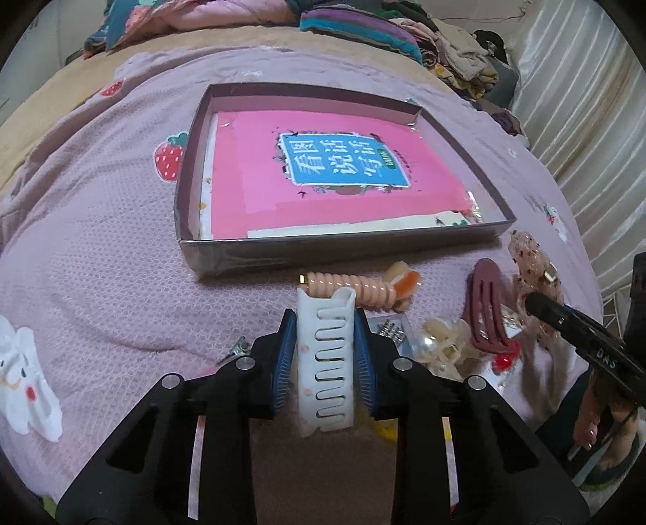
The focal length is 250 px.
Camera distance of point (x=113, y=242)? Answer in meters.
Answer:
~0.135 meters.
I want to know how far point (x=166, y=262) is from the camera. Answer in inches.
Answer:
~5.6 inches.
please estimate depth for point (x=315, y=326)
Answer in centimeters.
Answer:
~10.8 centimeters.
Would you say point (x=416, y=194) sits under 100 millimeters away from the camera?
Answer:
No.
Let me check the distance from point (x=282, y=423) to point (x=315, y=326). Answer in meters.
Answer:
~0.061 meters.
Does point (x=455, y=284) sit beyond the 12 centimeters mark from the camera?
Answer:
Yes.
